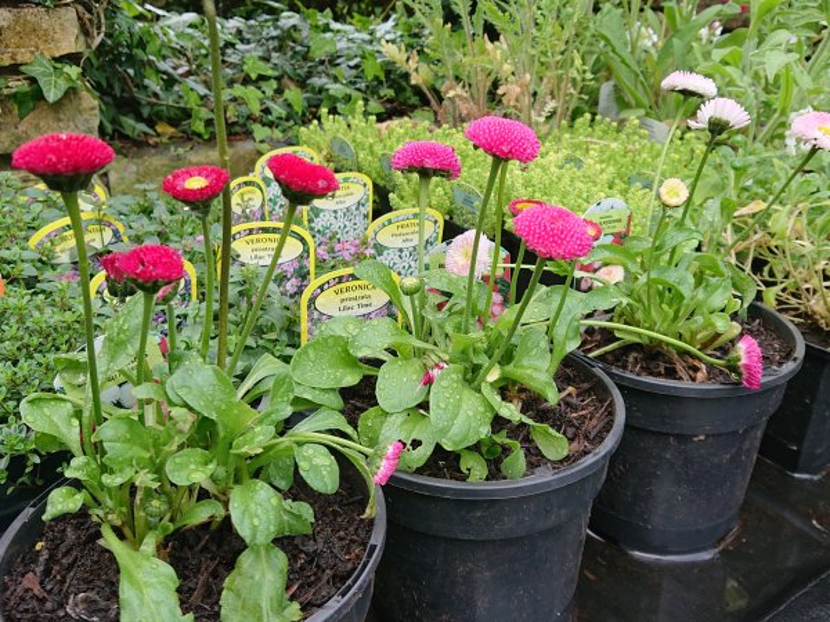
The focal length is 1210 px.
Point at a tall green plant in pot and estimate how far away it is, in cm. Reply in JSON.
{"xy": [685, 371], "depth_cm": 70.2}
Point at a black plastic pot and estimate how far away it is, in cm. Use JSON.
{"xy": [688, 456], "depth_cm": 71.0}
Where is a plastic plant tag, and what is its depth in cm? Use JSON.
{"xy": [183, 288], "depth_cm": 68.0}
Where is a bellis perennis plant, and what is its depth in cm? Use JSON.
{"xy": [184, 415], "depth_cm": 53.7}
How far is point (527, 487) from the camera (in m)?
0.589
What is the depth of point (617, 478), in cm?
73.0
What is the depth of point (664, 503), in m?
0.725
